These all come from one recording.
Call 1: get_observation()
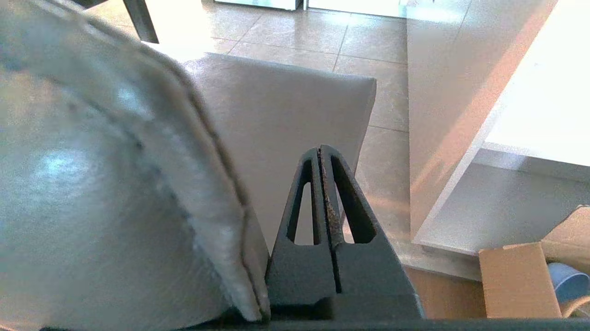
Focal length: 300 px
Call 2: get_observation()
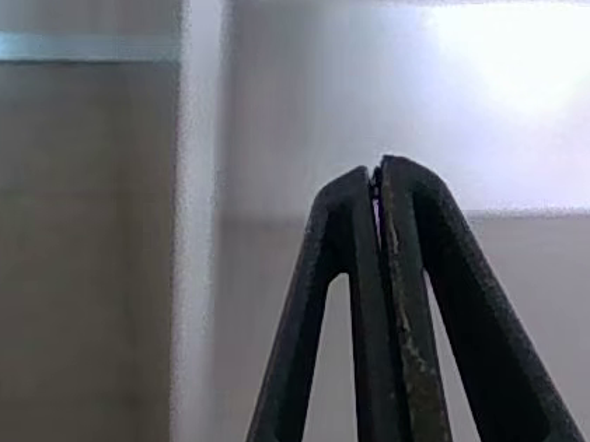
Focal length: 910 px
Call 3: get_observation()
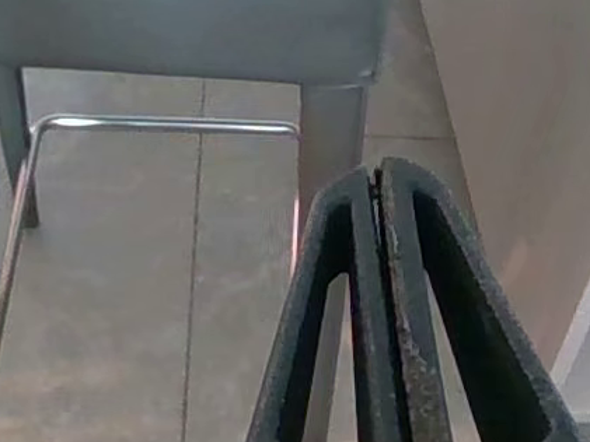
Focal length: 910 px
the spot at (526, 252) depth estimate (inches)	36.4
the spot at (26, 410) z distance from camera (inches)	39.8
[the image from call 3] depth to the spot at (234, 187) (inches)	50.9
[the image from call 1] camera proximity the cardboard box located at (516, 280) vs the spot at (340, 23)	cardboard box located at (516, 280)
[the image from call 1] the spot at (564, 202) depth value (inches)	33.0
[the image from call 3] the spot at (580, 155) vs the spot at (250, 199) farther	spot at (250, 199)
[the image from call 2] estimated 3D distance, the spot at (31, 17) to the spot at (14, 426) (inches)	50.4
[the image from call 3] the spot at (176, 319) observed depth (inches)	43.9
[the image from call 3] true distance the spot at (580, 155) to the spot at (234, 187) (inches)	24.4
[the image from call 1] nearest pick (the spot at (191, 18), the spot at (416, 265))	spot at (416, 265)
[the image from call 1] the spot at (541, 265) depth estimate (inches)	23.8
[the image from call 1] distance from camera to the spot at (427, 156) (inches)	32.1
